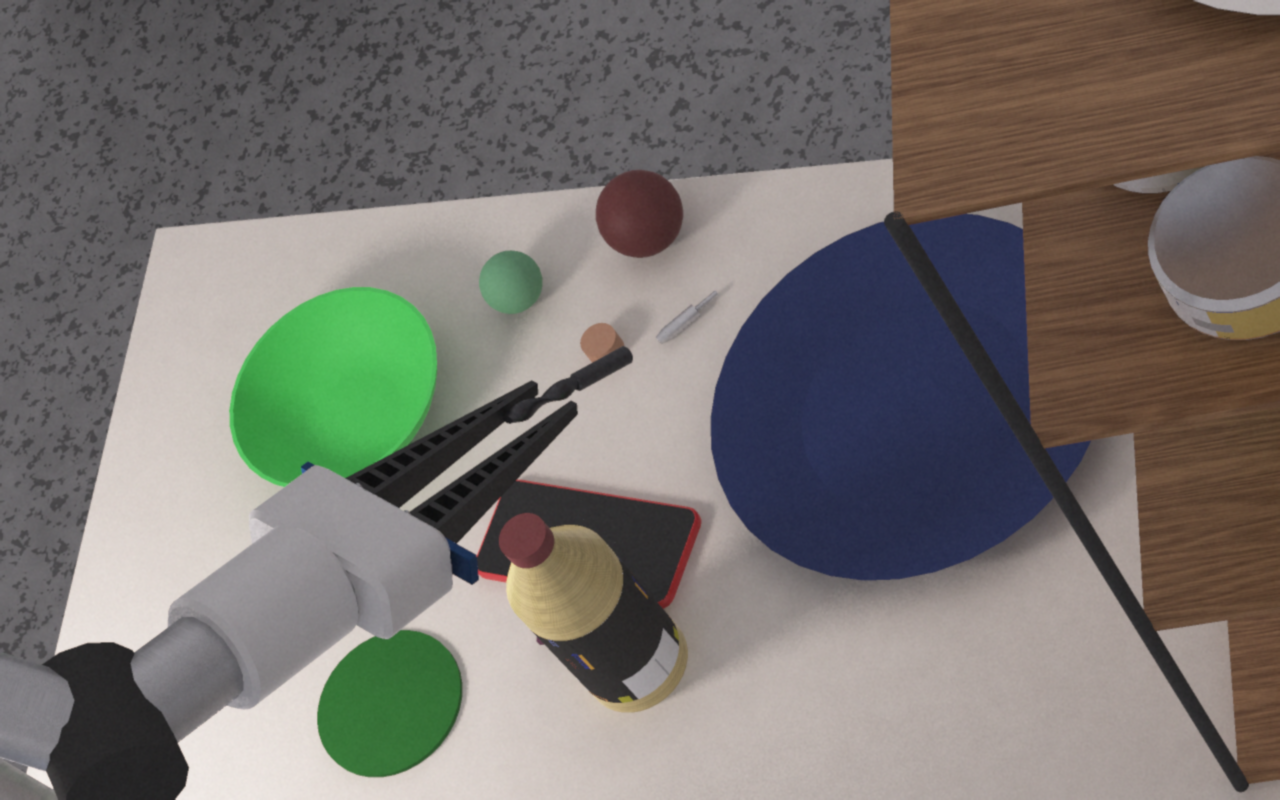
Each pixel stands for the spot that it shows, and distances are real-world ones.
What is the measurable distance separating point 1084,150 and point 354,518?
1.508 feet

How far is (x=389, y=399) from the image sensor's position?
2.345 metres

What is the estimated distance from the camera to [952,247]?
2.214 metres

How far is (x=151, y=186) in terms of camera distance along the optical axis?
3.609 meters

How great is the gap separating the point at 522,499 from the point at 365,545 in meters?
0.541

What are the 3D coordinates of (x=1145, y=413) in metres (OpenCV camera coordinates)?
(0.237, 0.006, 1.629)

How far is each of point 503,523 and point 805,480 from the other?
0.682 ft

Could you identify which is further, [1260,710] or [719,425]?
[719,425]

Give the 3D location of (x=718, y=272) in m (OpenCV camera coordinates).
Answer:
(0.052, -0.084, 2.295)

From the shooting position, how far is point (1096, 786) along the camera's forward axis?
6.594 feet

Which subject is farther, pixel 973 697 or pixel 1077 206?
pixel 973 697

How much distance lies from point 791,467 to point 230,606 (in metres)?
0.596

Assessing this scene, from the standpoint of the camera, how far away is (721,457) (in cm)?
219.6

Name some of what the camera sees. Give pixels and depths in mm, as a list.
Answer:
- cap [600,341]: 2285 mm
- plug [683,320]: 2276 mm

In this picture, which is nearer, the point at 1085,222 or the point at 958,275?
the point at 1085,222

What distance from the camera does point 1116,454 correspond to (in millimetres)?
2112

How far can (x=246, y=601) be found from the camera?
1.677 meters

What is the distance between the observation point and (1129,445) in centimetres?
211.2
